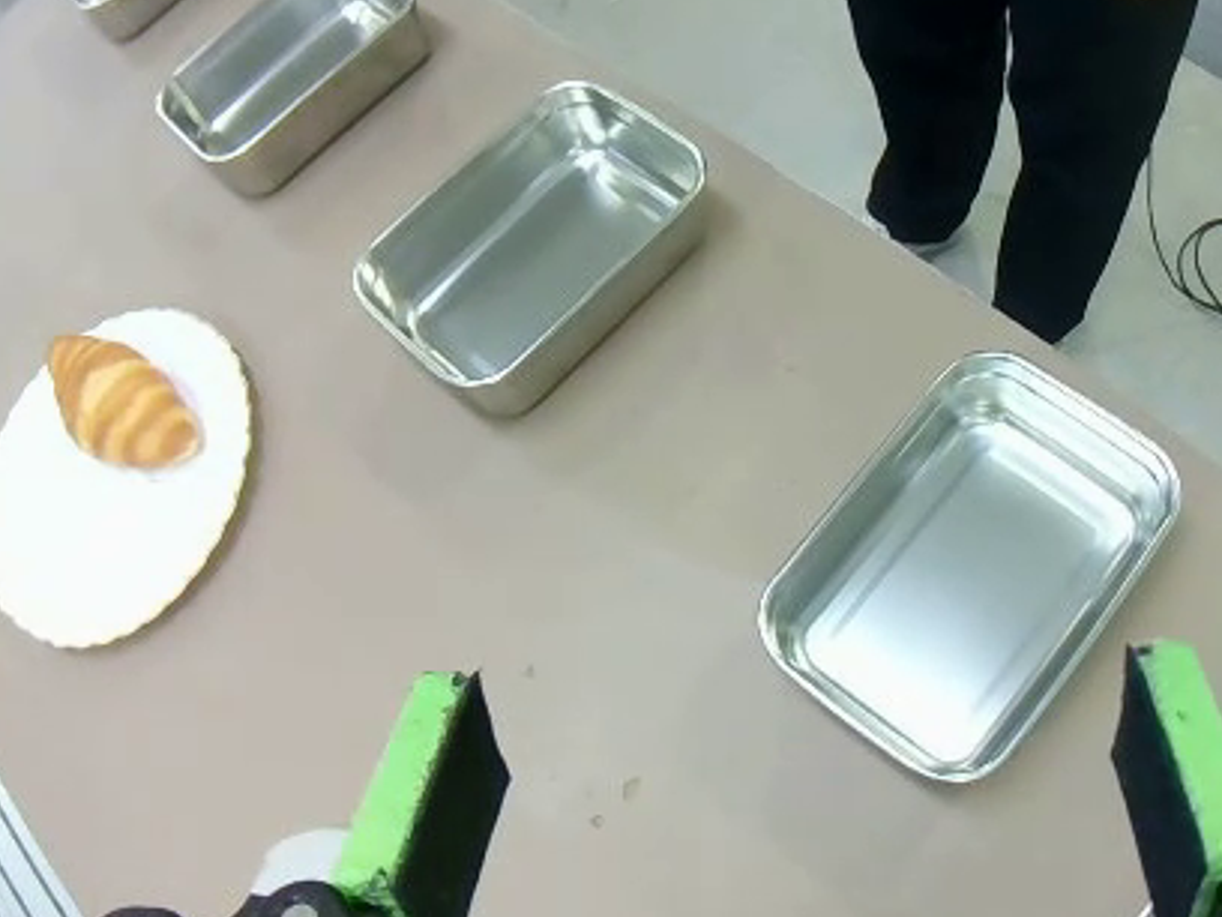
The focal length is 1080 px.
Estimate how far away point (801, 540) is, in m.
0.535
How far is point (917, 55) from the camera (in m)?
1.185
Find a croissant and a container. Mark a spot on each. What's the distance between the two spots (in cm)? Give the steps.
Croissant: at (124, 415), depth: about 56.7 cm
Container: at (974, 558), depth: about 52.4 cm
Gap in the image plane: about 49.2 cm
Depth gap = 56.7 - 52.4 = 4.3 cm
Straight-line distance = sqrt(gap in the image plane^2 + depth gap^2) = sqrt(49.2^2 + 4.3^2) = 49.4 cm
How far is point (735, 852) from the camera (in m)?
0.475
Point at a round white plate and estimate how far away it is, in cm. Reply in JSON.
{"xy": [91, 543], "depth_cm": 57.0}
